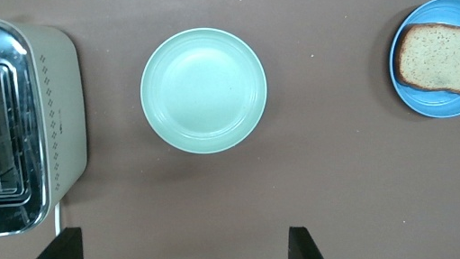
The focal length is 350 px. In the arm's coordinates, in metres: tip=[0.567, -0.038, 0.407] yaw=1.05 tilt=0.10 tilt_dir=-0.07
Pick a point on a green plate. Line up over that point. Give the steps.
Green plate: pixel (202, 88)
Going straight down, the gripper lands at: (190, 95)
Offset right in the picture ≈ 0.020 m
Offset up in the picture ≈ 0.010 m
Picture right, in the arm's axes = (cos(yaw), sin(yaw)) = (cos(1.05), sin(1.05)) = (0.498, 0.867)
Picture up, in the arm's axes = (-sin(yaw), cos(yaw)) = (-0.867, 0.498)
Move = offset right * picture right + offset up * picture up = 0.020 * (0.498, 0.867) + 0.010 * (-0.867, 0.498) = (0.001, 0.022) m
Goal = tip + move = (0.567, -0.038) + (0.001, 0.022) = (0.568, -0.016) m
Length of the move = sqrt(0.001^2 + 0.022^2) = 0.022 m
Lined up to begin with (within 0.02 m)? 0.022 >= 0.02, so no
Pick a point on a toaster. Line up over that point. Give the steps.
Toaster: pixel (13, 73)
Going straight down, the gripper lands at: (190, 95)
Offset right in the picture ≈ -0.191 m
Offset up in the picture ≈ 0.058 m
Picture right, in the arm's axes = (cos(yaw), sin(yaw)) = (cos(1.05), sin(1.05)) = (0.498, 0.867)
Picture up, in the arm's axes = (-sin(yaw), cos(yaw)) = (-0.867, 0.498)
Move = offset right * picture right + offset up * picture up = -0.191 * (0.498, 0.867) + 0.058 * (-0.867, 0.498) = (-0.145, -0.137) m
Goal = tip + move = (0.567, -0.038) + (-0.145, -0.137) = (0.422, -0.175) m
Length of the move = sqrt((-0.145)^2 + (-0.137)^2) = 0.199 m
Lined up to begin with (within 0.02 m)? 0.199 >= 0.02, so no
